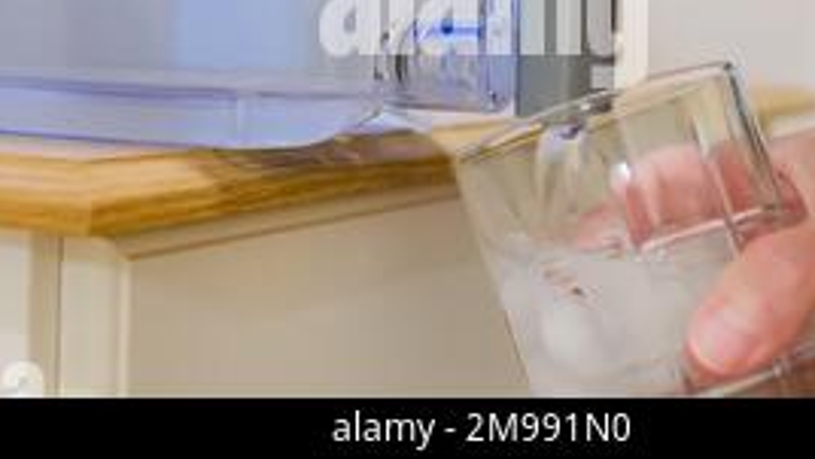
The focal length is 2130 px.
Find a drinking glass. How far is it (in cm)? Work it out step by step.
Position in the image: (634, 235)
Opposite edges: (536, 117), (758, 393)
Apparent size = sqrt((758 - 536)^2 + (393 - 117)^2) = 354 px
Actual size: about 9.0 cm
Depth = focal length * actual size / apparent size = 2130 * 9.0 / 354 = 54.2 cm
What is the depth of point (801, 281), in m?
0.522
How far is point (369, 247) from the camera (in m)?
0.607
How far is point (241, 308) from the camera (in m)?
0.563
